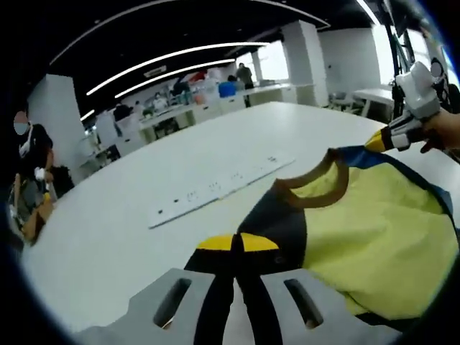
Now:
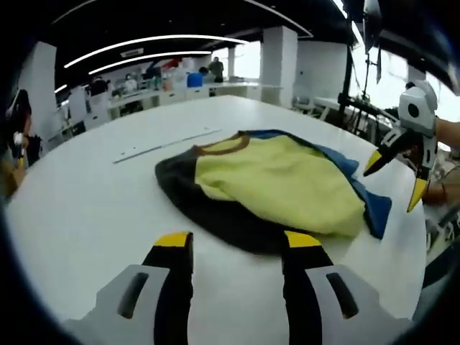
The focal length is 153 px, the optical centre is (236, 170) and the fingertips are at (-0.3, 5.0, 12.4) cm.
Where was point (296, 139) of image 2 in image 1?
[404, 172]
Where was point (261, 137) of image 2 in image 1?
[357, 166]
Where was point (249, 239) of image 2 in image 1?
out of view
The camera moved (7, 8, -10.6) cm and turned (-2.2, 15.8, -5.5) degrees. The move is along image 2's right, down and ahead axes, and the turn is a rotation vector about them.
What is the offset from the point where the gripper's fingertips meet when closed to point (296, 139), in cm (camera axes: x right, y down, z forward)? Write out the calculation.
In image 1: (404, 172)
Lens distortion: too large to triangulate
Estimated depth ≈ 28.3 cm
Right of the camera ≈ 11.9 cm
Down from the camera ≈ -6.0 cm
From the fingertips = (right, down, depth) - fingertips = (11.9, -6.0, 28.3) - (-0.3, 5.0, 12.4) = (12.2, -11.0, 15.9) cm
Between the fingers? no
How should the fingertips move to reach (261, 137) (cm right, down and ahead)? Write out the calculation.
In image 1: (357, 166)
Lens distortion: too large to triangulate
Estimated depth ≈ 33.4 cm
Right of the camera = (x - centre x) × depth / focal length = (261 - 236) × 33.4 / 153 = 5.5 cm
Down from the camera = (y - centre y) × depth / focal length = (137 - 170) × 33.4 / 153 = -7.2 cm
From the fingertips = (right, down, depth) - fingertips = (5.5, -7.2, 33.4) - (-0.3, 5.0, 12.4) = (5.8, -12.2, 21.0) cm
Between the fingers? no
